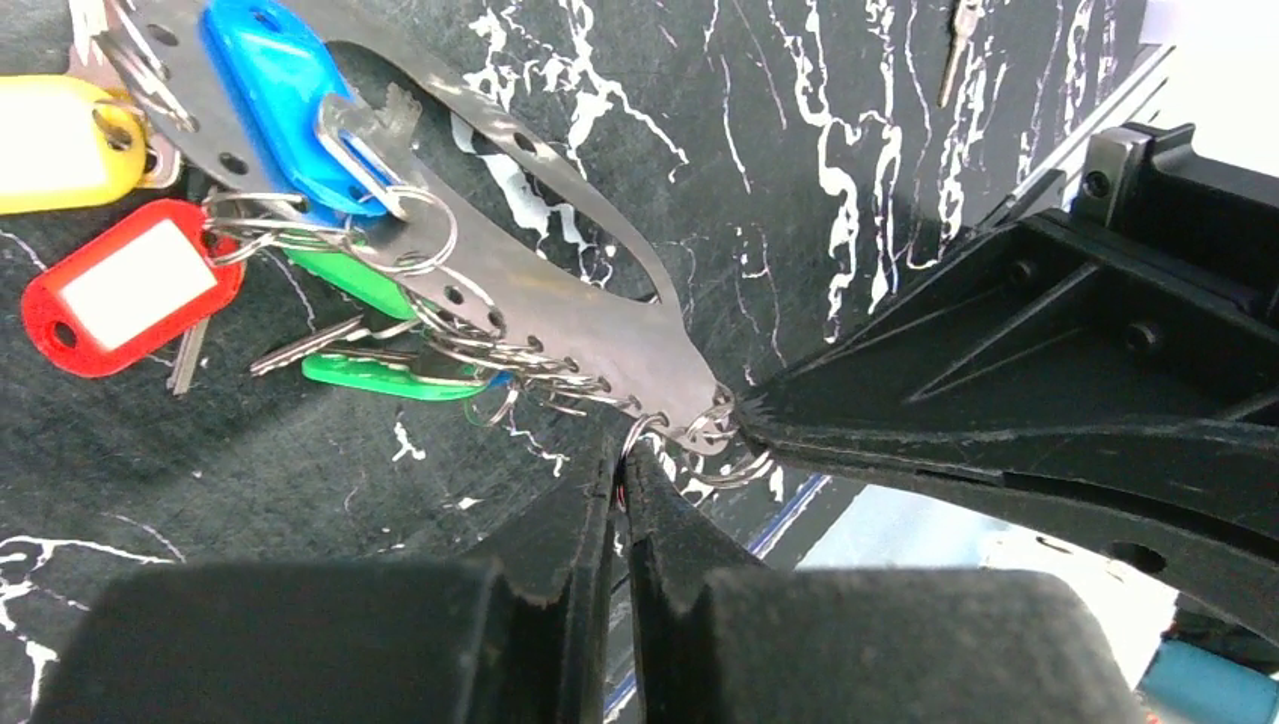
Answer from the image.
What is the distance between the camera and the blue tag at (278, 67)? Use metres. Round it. Looks like 0.11 m.
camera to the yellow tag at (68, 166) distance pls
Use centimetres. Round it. It's roughly 12 cm from the lens.
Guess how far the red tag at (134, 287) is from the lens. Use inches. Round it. 5 in, roughly.
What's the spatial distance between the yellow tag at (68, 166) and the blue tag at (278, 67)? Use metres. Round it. My estimate is 0.05 m.
